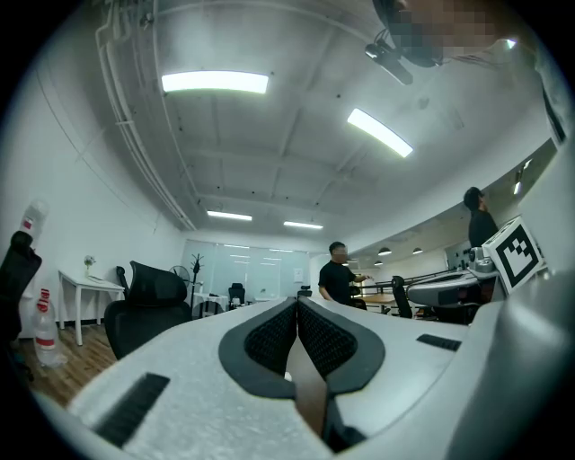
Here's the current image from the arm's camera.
**Question:** The spot at column 305, row 138 or the spot at column 255, row 243: which one is farther away from the camera?
**Answer:** The spot at column 255, row 243.

**Question:** Give me the depth of the spot at column 232, row 182. (Unit: cm)
**Answer:** About 359cm.

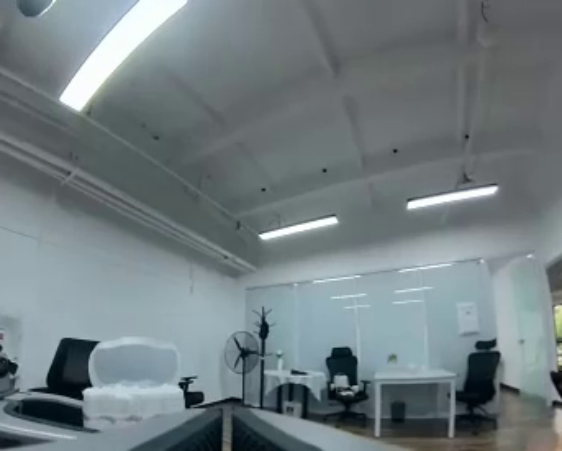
**Question:** The spot at column 148, row 320 or the spot at column 28, row 215: which one is farther away from the camera?
**Answer:** The spot at column 148, row 320.

**Question:** Give me the depth of the spot at column 408, row 399. (Unit: cm)
**Answer:** About 300cm.

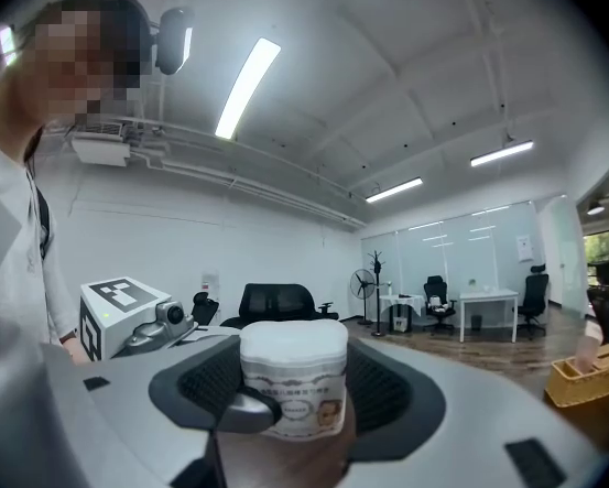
**Question:** The spot at column 410, row 167 or the spot at column 189, row 230: which one is farther away from the camera?
**Answer:** The spot at column 410, row 167.

**Question:** Give me the depth of the spot at column 198, row 190. (Unit: cm)
**Answer:** About 256cm.

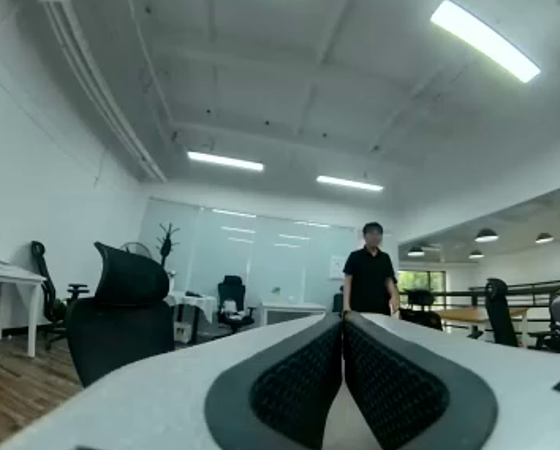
**Question:** The spot at column 348, row 21 or the spot at column 407, row 263: which one is farther away from the camera?
**Answer:** The spot at column 407, row 263.

**Question:** Give me the depth of the spot at column 472, row 43. (Unit: cm)
**Answer:** About 110cm.

